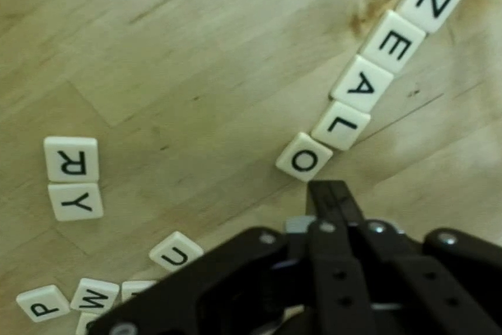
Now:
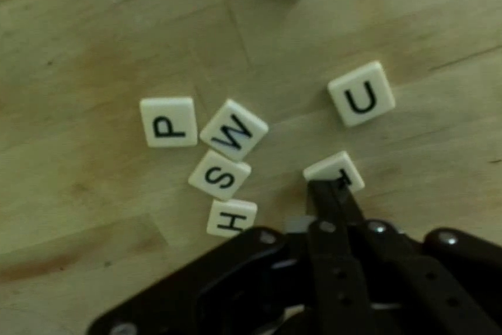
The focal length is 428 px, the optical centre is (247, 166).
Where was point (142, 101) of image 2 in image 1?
[17, 297]
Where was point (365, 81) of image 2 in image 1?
[173, 247]
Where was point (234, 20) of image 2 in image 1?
[63, 235]
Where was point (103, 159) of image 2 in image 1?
out of view
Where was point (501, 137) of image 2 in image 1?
hidden
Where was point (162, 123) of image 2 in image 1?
[38, 307]
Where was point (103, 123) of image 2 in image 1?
out of view
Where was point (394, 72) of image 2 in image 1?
[194, 232]
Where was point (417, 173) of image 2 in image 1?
hidden
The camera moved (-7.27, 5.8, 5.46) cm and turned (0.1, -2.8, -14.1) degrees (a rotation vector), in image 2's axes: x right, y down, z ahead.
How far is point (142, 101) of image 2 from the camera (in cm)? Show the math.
Same point in image 1: (17, 297)
Lens distortion: small
Corrected for the turn = (17, 297) rotated by (-0.1, 2.8, 14.1) degrees = (19, 238)
Parallax in y = 238 − 101 = 137 px
Pixels from centre = 238 − 166 = 72 px
Depth = (focal length × move down − pixels from centre × move ahead) ÷ parallax = (428 × 5.8 − 72 × 5.46) ÷ 137 = (2482.4 − 393.12) ÷ 137 = 2089.28 ÷ 137 = 15.3 cm
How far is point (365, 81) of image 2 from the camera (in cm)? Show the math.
Same point in image 1: (173, 247)
Lens distortion: small
Corrected for the turn = (173, 247) rotated by (-0.1, 2.8, 14.1) degrees = (177, 229)
Parallax in x = 177 − 365 = -188 px
Pixels from centre = 177 − 247 = -70 px
Depth = (focal length × move right − pixels from centre × move ahead) ÷ parallax = (428 × (-7.27) − (-70) × 5.46) ÷ (-188) = (-3111.56 − (-382.2)) ÷ (-188) = -2729.36 ÷ (-188) = 14.5 cm
